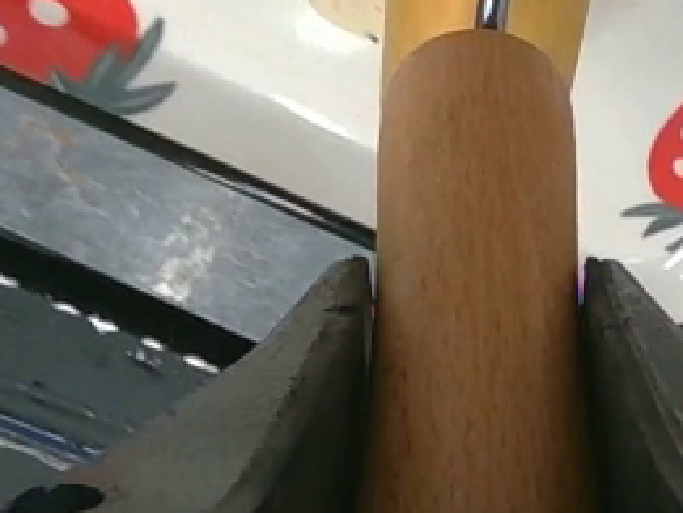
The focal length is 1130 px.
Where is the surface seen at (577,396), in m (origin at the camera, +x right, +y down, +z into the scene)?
(0.026, 0.015, 0.123)

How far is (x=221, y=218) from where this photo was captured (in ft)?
1.124

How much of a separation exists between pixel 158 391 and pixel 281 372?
29.2 cm

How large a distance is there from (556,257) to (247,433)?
0.055 meters

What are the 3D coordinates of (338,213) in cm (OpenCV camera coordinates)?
(0.0, -1.3, 32.9)

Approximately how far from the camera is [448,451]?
0.374 ft

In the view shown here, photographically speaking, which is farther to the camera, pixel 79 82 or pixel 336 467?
pixel 79 82

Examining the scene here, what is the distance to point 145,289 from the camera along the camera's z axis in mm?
363

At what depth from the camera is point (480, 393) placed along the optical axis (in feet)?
0.388

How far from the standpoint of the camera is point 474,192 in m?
0.135

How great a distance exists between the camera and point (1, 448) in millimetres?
407

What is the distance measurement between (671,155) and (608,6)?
52 mm

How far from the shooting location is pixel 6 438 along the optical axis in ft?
1.328

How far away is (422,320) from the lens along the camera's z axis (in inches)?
4.96

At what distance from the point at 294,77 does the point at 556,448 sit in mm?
202

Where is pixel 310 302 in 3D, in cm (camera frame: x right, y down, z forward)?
(-0.3, 0.5, 12.9)

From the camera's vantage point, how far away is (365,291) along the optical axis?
0.430ft

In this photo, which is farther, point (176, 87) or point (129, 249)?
point (129, 249)

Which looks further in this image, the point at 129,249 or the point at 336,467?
the point at 129,249

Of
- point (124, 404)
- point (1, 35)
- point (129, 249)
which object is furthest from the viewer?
point (124, 404)

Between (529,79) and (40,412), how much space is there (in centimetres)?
29.0

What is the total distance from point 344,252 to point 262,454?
260mm

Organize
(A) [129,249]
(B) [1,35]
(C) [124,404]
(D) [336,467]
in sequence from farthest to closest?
(C) [124,404]
(A) [129,249]
(B) [1,35]
(D) [336,467]
